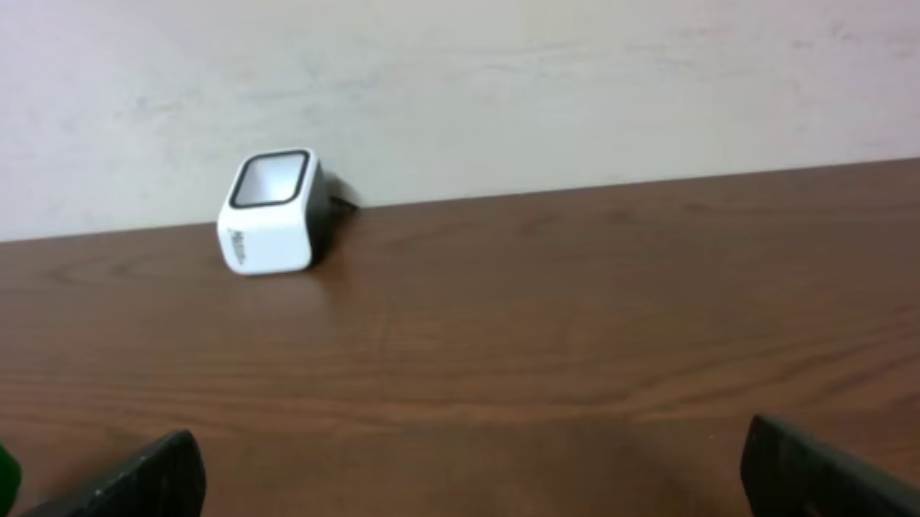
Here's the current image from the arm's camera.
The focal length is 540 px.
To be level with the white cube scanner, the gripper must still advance 38 cm.
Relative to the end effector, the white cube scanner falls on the left.
